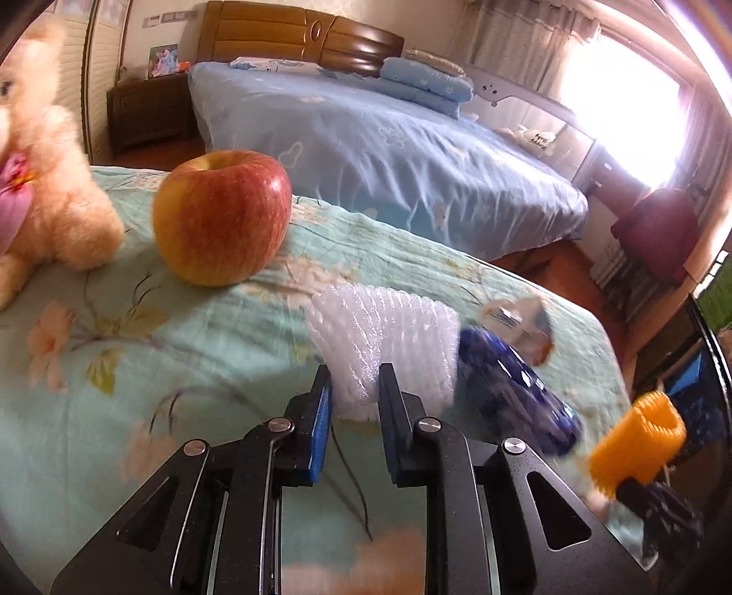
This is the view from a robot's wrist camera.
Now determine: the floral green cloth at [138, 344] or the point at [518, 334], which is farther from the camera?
The point at [518, 334]

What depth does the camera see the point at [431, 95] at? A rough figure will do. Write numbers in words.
One thousand two hundred eight millimetres

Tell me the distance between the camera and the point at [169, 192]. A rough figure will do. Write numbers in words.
One hundred eighteen millimetres

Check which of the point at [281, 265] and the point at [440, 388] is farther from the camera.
The point at [281, 265]

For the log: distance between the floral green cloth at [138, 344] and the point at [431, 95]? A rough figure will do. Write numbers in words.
One thousand six hundred seventy-four millimetres

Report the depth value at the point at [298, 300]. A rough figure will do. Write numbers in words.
One hundred seventy-six millimetres

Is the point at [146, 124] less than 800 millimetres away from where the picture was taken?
No

